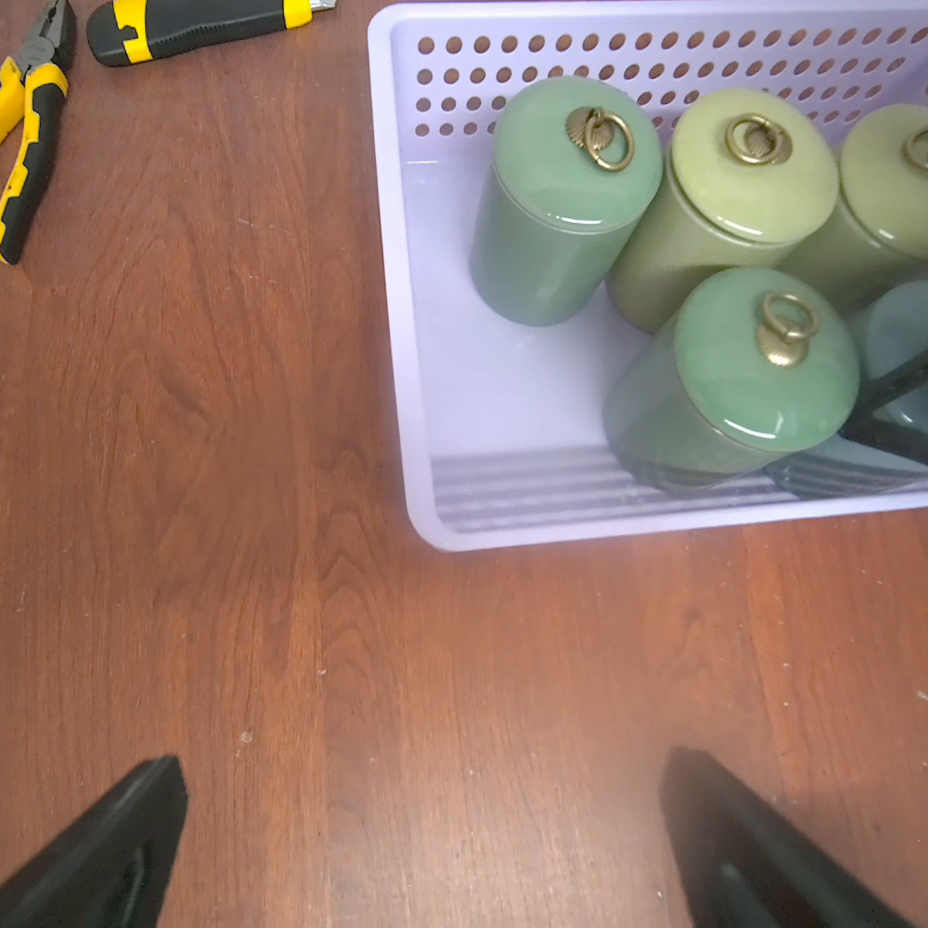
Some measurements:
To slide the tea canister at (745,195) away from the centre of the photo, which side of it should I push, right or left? Left
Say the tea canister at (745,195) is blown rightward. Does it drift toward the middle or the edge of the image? The edge
